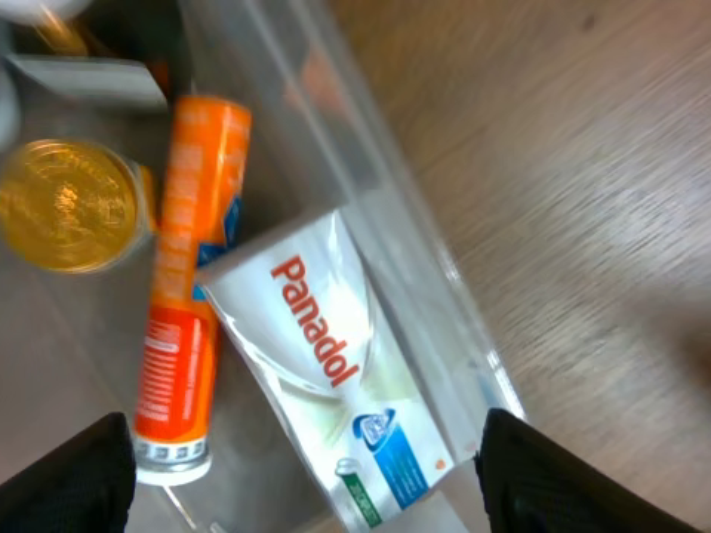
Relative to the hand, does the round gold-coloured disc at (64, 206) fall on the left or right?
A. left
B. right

A.

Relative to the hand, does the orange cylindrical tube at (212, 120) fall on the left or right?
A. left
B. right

A.

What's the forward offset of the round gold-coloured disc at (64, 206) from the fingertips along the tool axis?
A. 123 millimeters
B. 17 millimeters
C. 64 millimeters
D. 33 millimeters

C.

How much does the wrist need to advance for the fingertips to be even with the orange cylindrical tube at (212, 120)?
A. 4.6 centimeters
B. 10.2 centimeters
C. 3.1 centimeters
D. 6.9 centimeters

B.

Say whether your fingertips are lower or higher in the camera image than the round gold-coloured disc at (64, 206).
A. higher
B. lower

B.

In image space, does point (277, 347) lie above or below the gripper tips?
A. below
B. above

B.

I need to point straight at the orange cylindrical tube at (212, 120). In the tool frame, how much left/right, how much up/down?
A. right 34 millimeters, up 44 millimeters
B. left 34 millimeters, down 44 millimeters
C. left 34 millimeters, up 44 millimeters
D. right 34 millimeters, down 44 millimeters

C.

